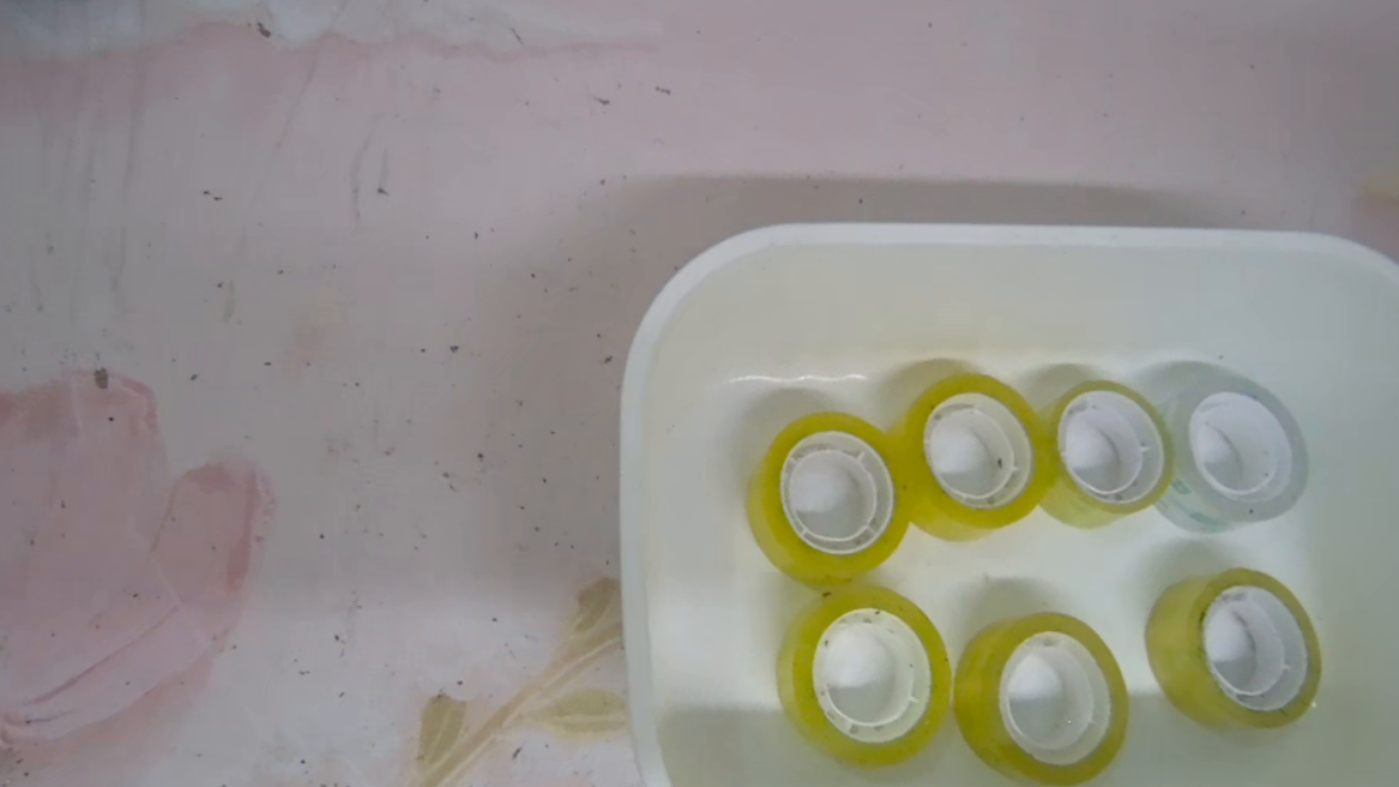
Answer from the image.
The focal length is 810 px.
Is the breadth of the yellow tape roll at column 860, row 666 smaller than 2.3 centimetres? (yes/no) No
